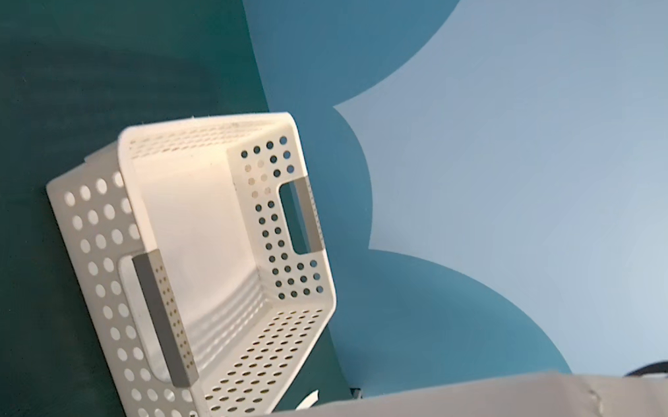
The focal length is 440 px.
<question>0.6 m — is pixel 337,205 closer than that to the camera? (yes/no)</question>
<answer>No</answer>
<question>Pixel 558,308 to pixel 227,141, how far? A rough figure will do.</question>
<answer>approx 0.54 m</answer>
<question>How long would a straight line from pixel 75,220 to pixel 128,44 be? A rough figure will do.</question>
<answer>Around 0.17 m.</answer>
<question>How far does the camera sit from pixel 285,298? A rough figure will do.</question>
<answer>Somewhere near 0.52 m.</answer>
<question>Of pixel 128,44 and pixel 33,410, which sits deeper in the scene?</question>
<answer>I think pixel 128,44.</answer>
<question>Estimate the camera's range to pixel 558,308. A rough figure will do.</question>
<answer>It's roughly 0.73 m from the lens.</answer>
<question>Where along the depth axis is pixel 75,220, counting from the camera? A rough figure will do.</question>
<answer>I'd estimate 0.25 m.</answer>
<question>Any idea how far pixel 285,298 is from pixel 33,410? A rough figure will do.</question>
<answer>~0.33 m</answer>
